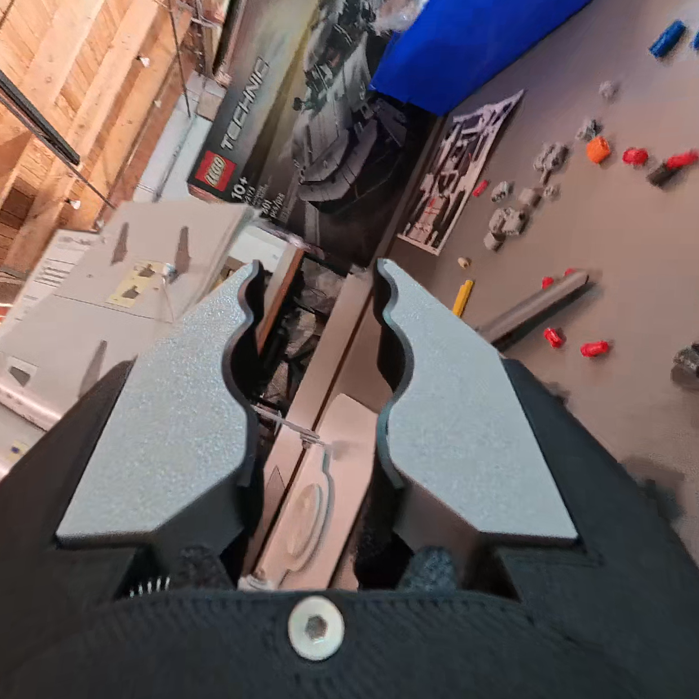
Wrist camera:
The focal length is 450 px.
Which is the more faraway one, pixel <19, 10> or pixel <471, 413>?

Pixel <19, 10>

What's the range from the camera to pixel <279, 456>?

0.640 metres

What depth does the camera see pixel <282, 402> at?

4.702 metres

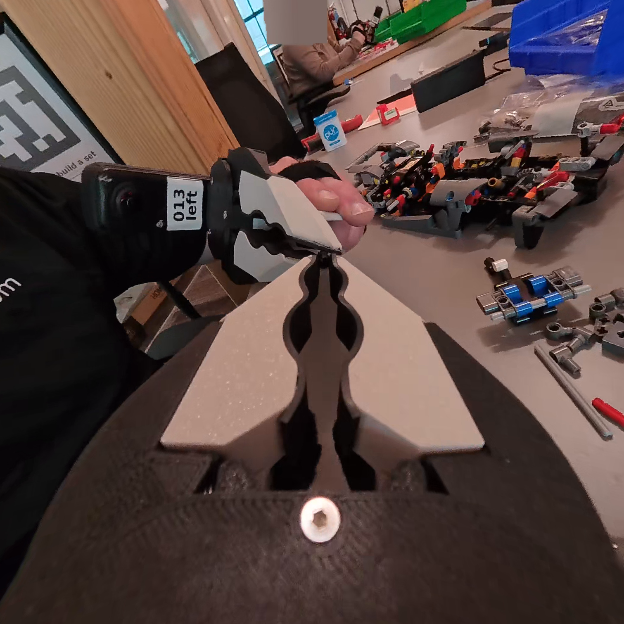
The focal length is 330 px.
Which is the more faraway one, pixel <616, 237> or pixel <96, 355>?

Pixel <96, 355>

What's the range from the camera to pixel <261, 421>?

0.070 metres

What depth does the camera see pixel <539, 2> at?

0.446 metres

